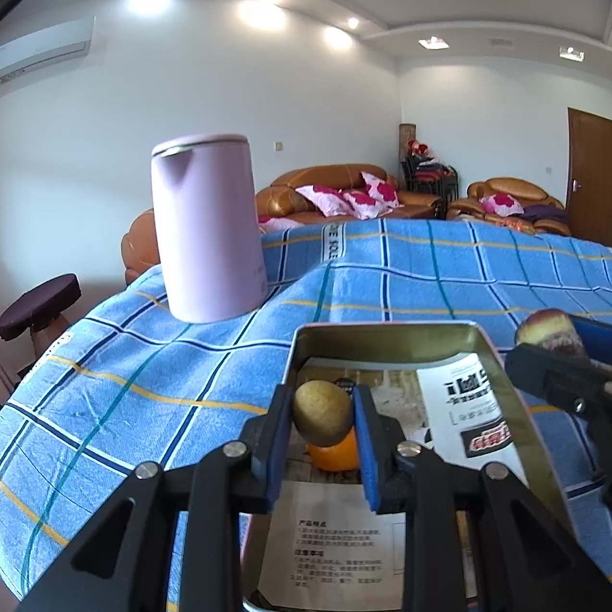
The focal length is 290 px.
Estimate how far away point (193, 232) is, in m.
0.282
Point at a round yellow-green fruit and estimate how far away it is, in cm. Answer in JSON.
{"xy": [323, 416], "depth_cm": 10.3}
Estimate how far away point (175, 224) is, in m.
0.276
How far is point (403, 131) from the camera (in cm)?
371.1
